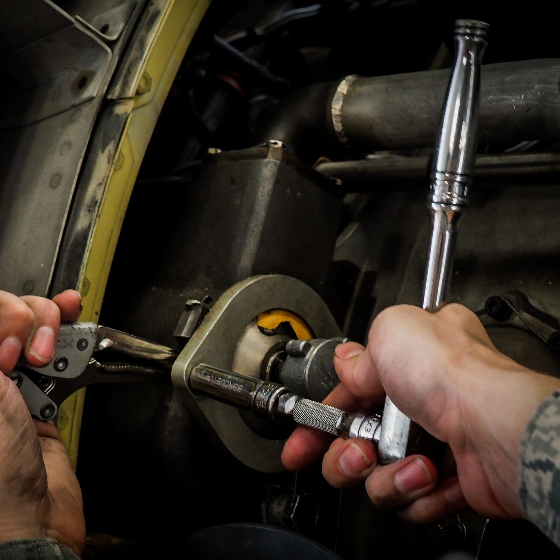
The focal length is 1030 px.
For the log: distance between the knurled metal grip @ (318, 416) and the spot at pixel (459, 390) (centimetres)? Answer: Straight-line distance, the knurled metal grip @ (318, 416) to the spot at pixel (459, 390): 7.6 cm.
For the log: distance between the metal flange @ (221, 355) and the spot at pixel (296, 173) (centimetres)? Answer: Straight-line distance, the metal flange @ (221, 355) to the spot at pixel (296, 173): 11.6 cm.
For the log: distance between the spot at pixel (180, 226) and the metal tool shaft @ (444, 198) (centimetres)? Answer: Straight-line distance, the spot at pixel (180, 226) to the metal tool shaft @ (444, 198): 18.5 cm.
